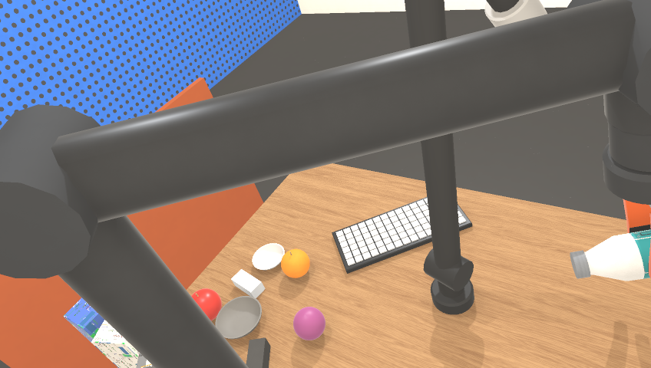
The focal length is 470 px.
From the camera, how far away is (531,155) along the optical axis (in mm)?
2441

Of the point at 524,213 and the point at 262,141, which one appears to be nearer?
the point at 262,141

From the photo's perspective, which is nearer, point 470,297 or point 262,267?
point 470,297

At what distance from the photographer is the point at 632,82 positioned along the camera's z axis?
333 millimetres

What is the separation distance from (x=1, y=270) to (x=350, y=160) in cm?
251.0

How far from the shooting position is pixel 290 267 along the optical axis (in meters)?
1.05

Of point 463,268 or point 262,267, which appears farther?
point 262,267

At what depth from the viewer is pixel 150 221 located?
140.1 cm

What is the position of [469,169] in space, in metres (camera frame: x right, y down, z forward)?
(0.756, -0.079, 2.486)

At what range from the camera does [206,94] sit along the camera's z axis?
4.866 ft

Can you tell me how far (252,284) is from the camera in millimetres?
1075

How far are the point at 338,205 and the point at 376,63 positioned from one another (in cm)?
90.7

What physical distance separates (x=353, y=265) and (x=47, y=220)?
792 millimetres

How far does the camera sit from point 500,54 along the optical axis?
33.0 centimetres

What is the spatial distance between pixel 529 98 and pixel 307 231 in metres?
0.89

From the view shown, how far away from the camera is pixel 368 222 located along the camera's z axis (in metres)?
1.14

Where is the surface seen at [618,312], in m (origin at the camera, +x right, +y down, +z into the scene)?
(0.515, 0.226, 0.833)
